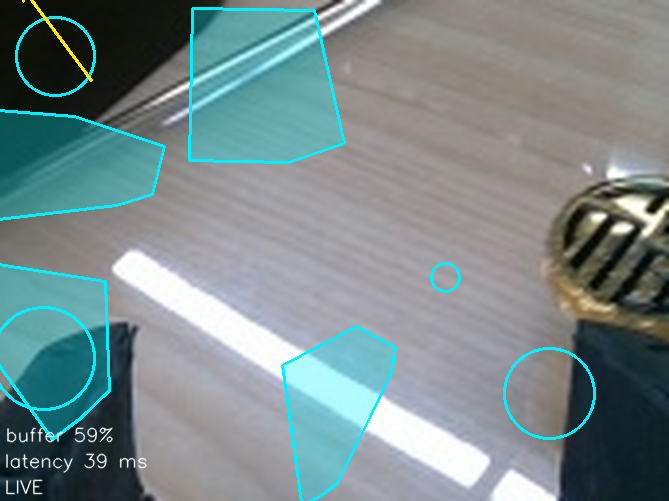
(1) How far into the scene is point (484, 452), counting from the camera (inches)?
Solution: around 5.9 in
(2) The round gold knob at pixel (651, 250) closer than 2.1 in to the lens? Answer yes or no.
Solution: no
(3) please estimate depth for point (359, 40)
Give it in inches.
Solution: around 9.3 in
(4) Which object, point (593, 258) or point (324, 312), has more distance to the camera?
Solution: point (324, 312)
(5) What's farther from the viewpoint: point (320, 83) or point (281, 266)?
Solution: point (320, 83)
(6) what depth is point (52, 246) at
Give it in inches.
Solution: around 7.8 in
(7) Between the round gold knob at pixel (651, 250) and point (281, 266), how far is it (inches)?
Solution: around 3.2 in
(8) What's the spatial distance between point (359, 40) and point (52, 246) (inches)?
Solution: around 4.0 in
